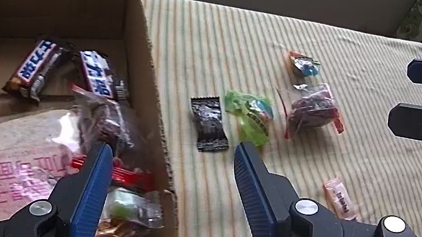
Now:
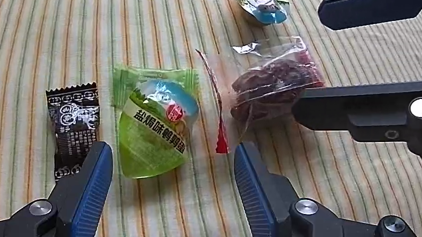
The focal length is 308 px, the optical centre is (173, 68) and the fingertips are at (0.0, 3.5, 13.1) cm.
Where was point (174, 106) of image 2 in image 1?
[264, 112]
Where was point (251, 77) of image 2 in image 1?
[302, 101]
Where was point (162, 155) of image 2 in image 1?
[259, 136]
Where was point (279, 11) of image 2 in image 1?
[314, 68]
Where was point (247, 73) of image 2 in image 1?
[300, 99]
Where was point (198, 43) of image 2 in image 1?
[268, 82]
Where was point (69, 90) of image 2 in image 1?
[204, 99]
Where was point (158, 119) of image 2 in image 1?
[258, 117]
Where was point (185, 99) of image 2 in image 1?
[268, 110]
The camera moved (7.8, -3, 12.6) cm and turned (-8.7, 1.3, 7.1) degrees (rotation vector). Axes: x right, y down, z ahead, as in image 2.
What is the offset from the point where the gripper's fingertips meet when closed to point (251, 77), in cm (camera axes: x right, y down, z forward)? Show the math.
Match in image 1: (302, 101)
Lens distortion: too large to triangulate
Depth by eye ≈ 15.2 cm
Right of the camera = (x - centre x) * depth / focal length = (251 - 173) * 15.2 / 308 = 3.8 cm
Down from the camera = (y - centre y) * depth / focal length = (77 - 68) * 15.2 / 308 = 0.4 cm
From the fingertips = (right, down, depth) - fingertips = (3.8, 0.4, 15.2) - (0.0, 3.5, 13.1) = (3.8, -3.1, 2.1) cm
Between the fingers? no
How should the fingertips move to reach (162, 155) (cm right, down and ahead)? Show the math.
Match in image 1: (259, 136)
Lens distortion: small
Without the rotation = (259, 136) rotated by (8.7, -1.3, -7.1) degrees = (255, 78)
Disparity in x = 255 - 162 = 93 px
Pixels from centre = 255 - 173 = 82 px
Depth = (focal length * move right - pixels from centre * move ahead) / disparity = (308 * 7.8 - 82 * 12.6) / 93 = (2402.4 - 1033.2) / 93 = 1369.2 / 93 = 14.7 cm
Right of the camera = (x - centre x) * depth / focal length = (162 - 173) * 14.7 / 308 = -0.5 cm
Down from the camera = (y - centre y) * depth / focal length = (155 - 68) * 14.7 / 308 = 4.2 cm
From the fingertips = (right, down, depth) - fingertips = (-0.5, 4.2, 14.7) - (0.0, 3.5, 13.1) = (-0.5, 0.7, 1.6) cm
Between the fingers? maybe
